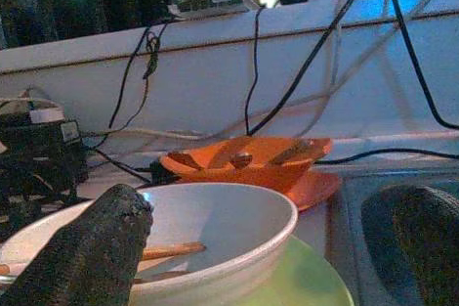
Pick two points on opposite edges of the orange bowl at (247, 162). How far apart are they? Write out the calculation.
Real size ~ 17.0 cm
Edge pixels: (160, 159), (310, 165)
Apparent size = sqrt((310 - 160)**2 + (165 - 159)**2) = 150 px
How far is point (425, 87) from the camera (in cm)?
48.7
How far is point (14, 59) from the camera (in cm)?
66.3
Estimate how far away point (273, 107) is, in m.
0.579
